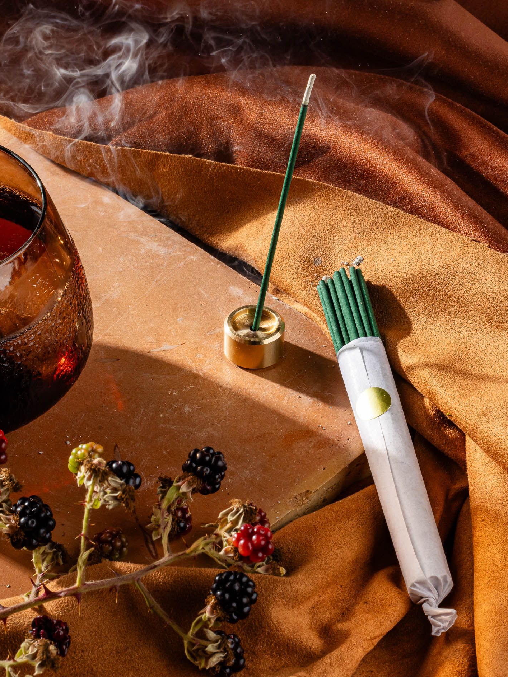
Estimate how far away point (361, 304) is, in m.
0.71
